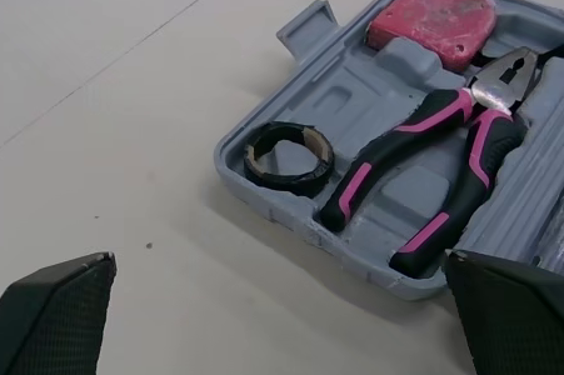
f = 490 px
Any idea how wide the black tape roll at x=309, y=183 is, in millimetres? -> ~42 millimetres
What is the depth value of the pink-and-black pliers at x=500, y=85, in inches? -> ~9.6 inches
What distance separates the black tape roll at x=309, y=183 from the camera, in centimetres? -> ~22.1 centimetres
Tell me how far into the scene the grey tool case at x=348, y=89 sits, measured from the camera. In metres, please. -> ~0.262 metres
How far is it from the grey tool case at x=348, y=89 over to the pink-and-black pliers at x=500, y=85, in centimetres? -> ~7.6 centimetres
